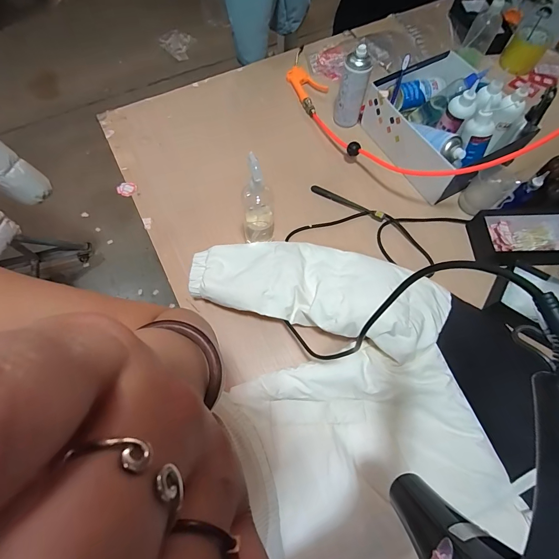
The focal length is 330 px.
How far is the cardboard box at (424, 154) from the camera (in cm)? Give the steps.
Edges: (370, 82), (463, 188)
Physical size ≈ 33.5 cm
Apparent size = √((463 - 370)² + (188 - 82)²) = 141 px
Depth = focal length × physical size / apparent size = 330 × 33.5 / 141 = 78.4 cm
